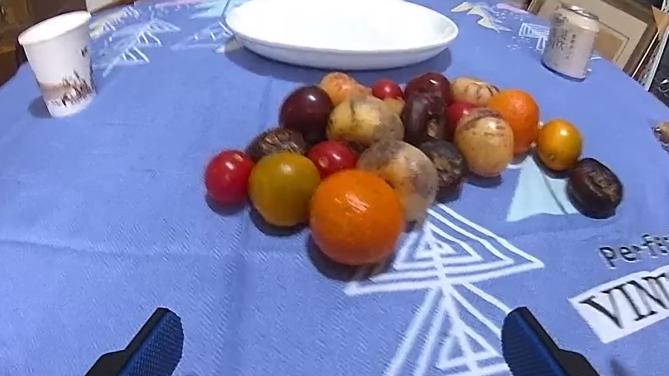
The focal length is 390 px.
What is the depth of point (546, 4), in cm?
132.5
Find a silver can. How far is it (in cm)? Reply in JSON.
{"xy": [573, 28], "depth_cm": 37.9}
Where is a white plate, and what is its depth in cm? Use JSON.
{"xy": [310, 28], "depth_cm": 43.9}
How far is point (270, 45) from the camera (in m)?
0.318
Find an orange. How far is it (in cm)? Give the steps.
Pixel: (355, 213)
Endpoints: (356, 170), (356, 265)
Apparent size = 265 - 170 = 95 px
Physical size ≈ 4.4 cm
Depth = focal length * physical size / apparent size = 390 * 4.4 / 95 = 18.1 cm
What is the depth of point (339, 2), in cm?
48.5
